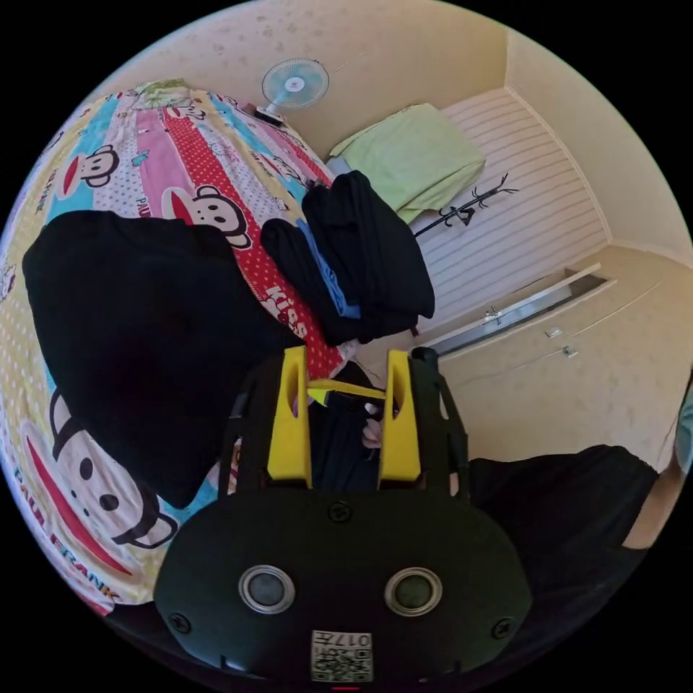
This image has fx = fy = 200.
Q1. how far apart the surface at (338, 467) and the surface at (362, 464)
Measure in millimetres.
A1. roughly 52 millimetres

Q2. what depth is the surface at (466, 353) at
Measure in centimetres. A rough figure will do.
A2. roughly 159 centimetres

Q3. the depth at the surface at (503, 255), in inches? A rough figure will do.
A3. roughly 69 inches

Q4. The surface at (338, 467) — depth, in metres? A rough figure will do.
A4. roughly 0.40 metres

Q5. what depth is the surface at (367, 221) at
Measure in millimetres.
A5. roughly 375 millimetres

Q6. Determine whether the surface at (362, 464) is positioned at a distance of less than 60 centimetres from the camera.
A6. yes

